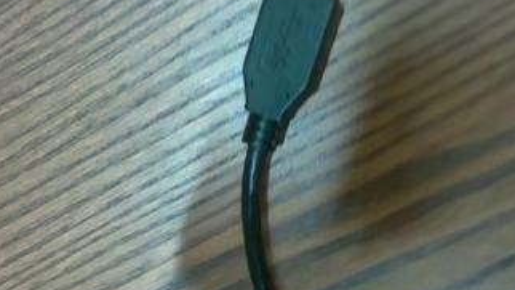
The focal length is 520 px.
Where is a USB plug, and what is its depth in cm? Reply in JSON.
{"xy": [301, 8], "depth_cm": 11.1}
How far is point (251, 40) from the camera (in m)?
0.115
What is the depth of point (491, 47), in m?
0.112
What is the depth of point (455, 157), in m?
0.117
